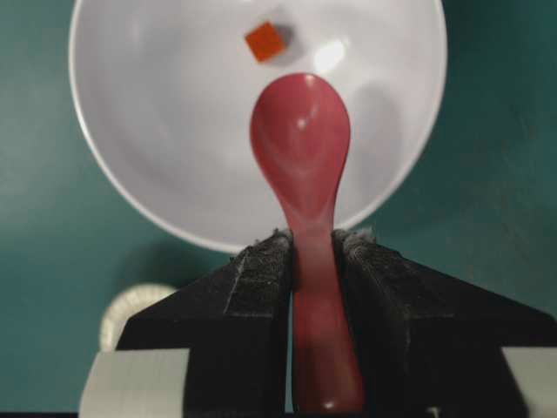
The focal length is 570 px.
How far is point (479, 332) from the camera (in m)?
0.082
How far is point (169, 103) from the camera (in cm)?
27.1
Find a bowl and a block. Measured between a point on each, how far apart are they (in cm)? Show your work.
Bowl: at (157, 157), depth ≈ 25.7 cm
Block: at (263, 41), depth ≈ 26.2 cm
Gap across the image ≈ 7.2 cm
Depth gap = 26.2 − 25.7 = 0.5 cm
Distance = √(gap across the image² + depth gap²) = √(7.2² + 0.5²) = 7.2 cm
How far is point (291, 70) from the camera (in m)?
0.273
